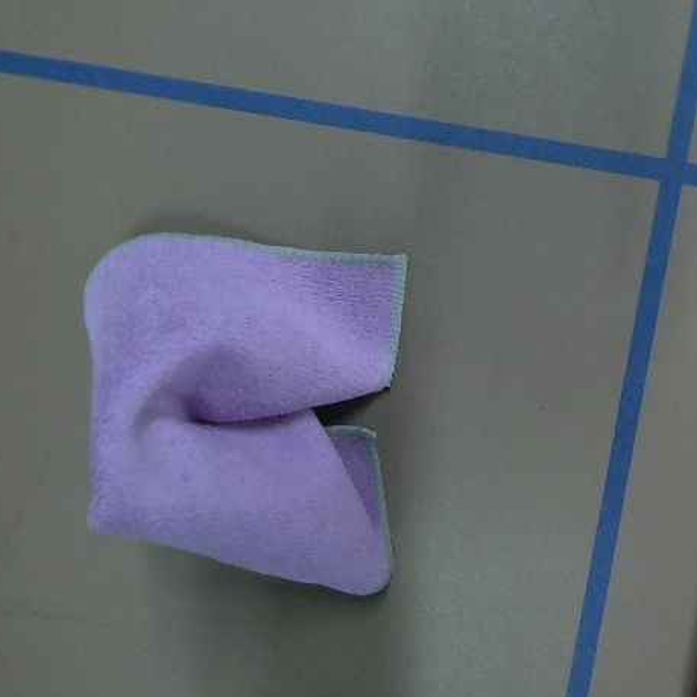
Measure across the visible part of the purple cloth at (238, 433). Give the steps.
Real size ≈ 13.7 cm
Endpoints: (232, 563), (247, 243)
Size in the image = √((247 − 232)² + (563 − 243)²) = 320 px
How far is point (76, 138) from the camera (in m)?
0.332
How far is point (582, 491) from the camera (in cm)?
33.2
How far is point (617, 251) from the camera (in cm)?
32.7
